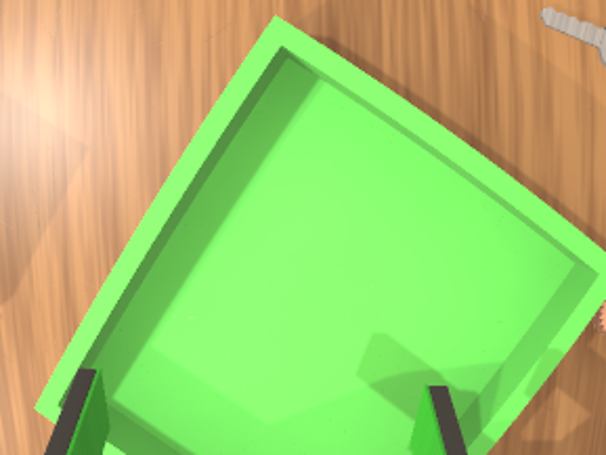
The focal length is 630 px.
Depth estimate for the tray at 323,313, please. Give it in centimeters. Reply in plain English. The z-distance from the camera to the tray at 323,313 is 23.6 cm.
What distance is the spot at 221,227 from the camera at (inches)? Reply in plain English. From where the picture was taken, the spot at 221,227 is about 9.2 in away.
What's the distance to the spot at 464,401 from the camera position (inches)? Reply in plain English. The spot at 464,401 sits 9.3 in from the camera.
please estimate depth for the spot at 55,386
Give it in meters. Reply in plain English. The spot at 55,386 has a depth from the camera of 0.220 m.
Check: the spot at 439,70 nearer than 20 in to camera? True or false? true
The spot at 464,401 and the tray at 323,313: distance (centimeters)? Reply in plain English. A string stretched from the spot at 464,401 to the tray at 323,313 would measure 6.6 cm.
